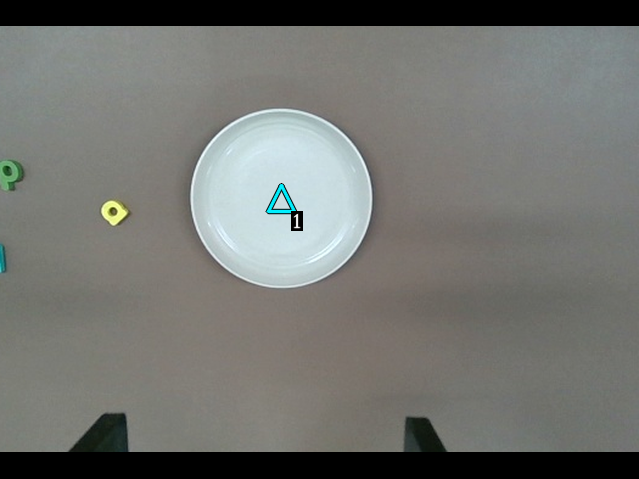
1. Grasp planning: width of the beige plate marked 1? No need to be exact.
20 cm
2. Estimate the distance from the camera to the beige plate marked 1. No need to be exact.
54 cm
